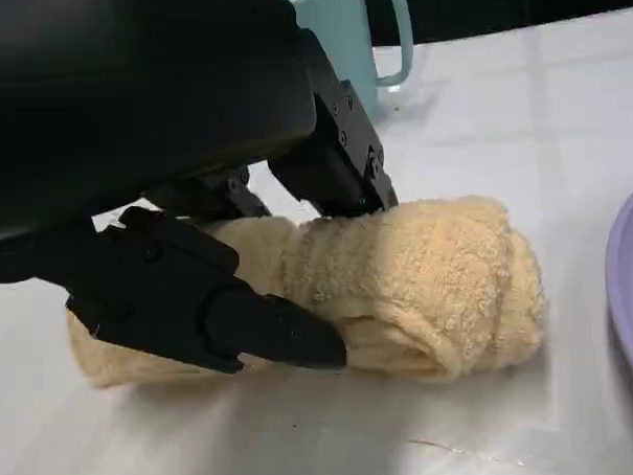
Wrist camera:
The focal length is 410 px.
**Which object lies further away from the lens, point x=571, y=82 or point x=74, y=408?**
Point x=571, y=82

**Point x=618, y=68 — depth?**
26.5 centimeters

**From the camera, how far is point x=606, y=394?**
13.3 centimeters

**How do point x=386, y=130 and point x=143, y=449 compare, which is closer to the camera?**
Point x=143, y=449

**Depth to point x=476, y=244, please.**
12.6 centimeters

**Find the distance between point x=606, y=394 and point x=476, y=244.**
6.9 centimeters

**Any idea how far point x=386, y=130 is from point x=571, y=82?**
12.6 centimeters

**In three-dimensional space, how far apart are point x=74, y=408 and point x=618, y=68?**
37.8 centimeters

